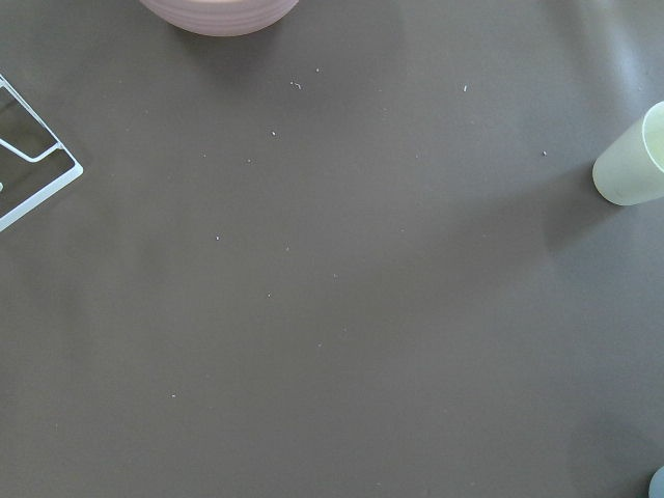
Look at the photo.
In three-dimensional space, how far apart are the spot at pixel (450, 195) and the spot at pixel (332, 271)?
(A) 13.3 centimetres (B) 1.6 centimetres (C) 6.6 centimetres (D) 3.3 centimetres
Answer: A
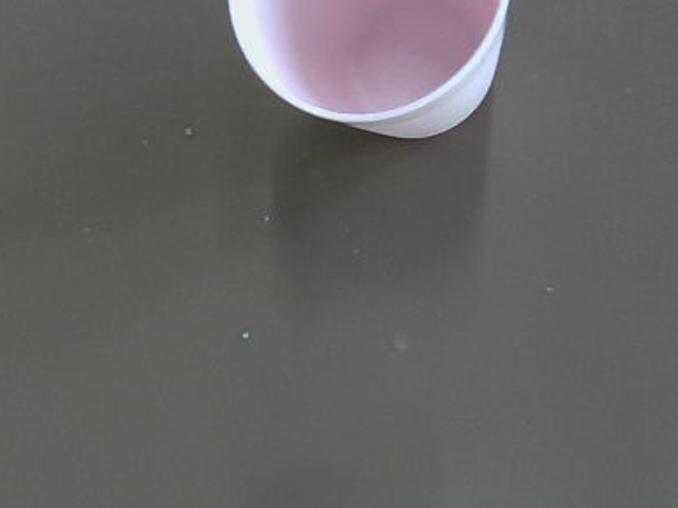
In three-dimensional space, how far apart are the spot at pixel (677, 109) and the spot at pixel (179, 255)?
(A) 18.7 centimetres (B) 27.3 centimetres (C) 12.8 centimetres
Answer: A
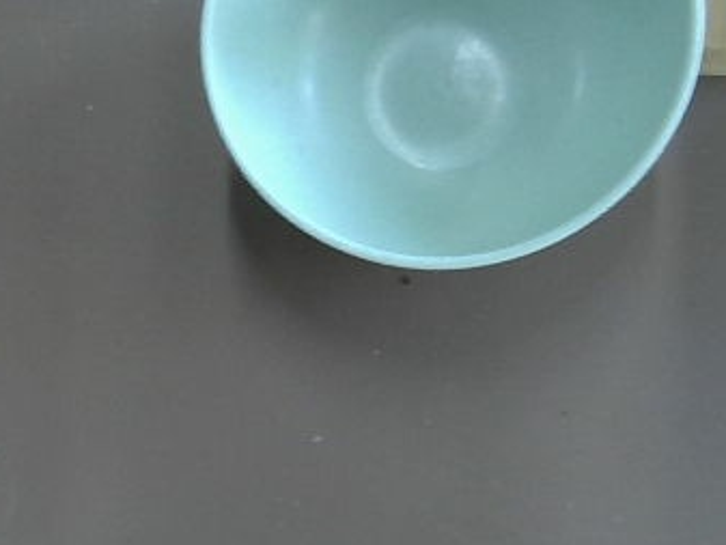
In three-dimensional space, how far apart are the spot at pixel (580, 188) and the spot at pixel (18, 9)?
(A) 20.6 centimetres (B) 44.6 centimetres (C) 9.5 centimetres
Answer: A
